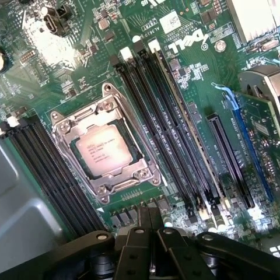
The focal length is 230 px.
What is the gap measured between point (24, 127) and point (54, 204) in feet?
0.280

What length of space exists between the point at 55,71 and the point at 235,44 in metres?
0.147

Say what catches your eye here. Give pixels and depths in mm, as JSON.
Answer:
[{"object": "socket", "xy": [104, 146], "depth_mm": 204}]

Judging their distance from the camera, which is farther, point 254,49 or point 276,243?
point 276,243

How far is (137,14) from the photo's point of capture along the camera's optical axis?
0.176 m

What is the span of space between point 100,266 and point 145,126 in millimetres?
125

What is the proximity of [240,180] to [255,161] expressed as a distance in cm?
2.0

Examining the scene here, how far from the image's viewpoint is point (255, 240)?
0.225 metres

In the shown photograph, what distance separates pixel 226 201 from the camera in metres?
0.197

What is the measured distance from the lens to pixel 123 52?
0.167 metres

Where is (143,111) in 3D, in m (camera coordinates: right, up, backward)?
(0.003, 0.024, -0.195)

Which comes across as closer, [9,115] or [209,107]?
[209,107]

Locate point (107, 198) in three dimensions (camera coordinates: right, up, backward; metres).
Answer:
(-0.033, -0.058, -0.228)

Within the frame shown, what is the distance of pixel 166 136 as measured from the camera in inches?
7.84

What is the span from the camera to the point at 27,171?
0.750 ft

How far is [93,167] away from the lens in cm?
21.2

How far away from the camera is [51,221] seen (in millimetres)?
243

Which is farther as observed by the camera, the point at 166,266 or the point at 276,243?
the point at 276,243
